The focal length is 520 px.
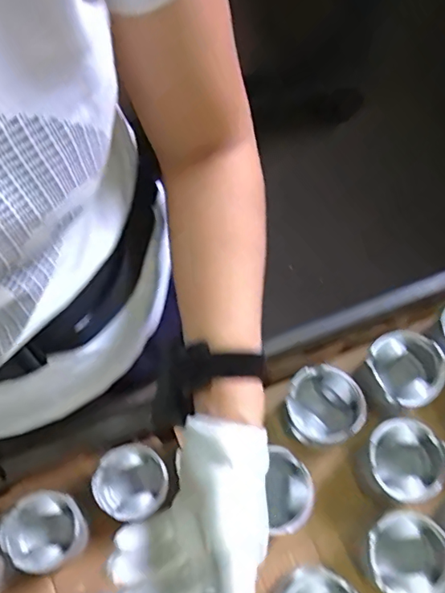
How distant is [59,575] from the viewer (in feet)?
2.200

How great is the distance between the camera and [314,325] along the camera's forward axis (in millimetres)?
694

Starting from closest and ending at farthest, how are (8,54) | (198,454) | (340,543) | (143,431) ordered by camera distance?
(8,54) < (198,454) < (340,543) < (143,431)

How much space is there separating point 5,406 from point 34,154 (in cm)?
23.5

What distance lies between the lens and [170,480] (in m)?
0.645

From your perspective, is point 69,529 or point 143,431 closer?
point 69,529

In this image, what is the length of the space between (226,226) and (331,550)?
1.515 ft

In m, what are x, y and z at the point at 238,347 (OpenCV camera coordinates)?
(0.012, 0.037, 0.367)

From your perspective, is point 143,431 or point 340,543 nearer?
point 340,543

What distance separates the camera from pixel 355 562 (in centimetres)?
60.2

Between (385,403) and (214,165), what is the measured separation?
0.429 m

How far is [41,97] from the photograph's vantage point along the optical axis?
0.735 feet

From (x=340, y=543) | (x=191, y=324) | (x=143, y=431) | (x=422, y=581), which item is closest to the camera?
(x=191, y=324)

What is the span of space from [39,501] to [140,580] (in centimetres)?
34.2

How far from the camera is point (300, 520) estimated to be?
1.800 ft

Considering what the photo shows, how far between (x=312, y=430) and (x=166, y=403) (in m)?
0.265

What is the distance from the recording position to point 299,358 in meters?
0.707

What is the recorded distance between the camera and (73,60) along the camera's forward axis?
0.723 ft

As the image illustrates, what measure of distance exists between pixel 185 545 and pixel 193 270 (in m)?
0.205

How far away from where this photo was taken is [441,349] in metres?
0.630

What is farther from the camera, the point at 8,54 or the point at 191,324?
the point at 191,324

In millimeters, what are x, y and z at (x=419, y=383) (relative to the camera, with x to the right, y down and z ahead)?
(247, 110, 630)

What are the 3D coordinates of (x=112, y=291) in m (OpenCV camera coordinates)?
(-0.081, -0.002, 0.392)
